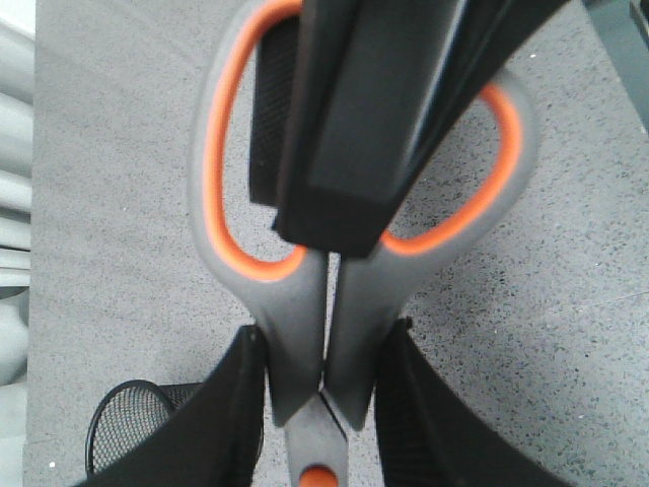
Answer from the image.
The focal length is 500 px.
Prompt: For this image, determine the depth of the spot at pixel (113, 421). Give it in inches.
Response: It's about 14.0in away.

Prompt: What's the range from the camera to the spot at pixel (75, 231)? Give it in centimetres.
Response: Around 57.3cm.

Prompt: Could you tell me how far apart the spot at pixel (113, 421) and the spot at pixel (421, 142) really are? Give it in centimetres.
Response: Close to 35.7cm.

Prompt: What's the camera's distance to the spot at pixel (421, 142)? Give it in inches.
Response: I'd say 3.0in.

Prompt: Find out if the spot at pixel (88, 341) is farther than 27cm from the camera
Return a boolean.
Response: True

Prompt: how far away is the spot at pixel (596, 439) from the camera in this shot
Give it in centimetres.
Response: 29.3cm or so.

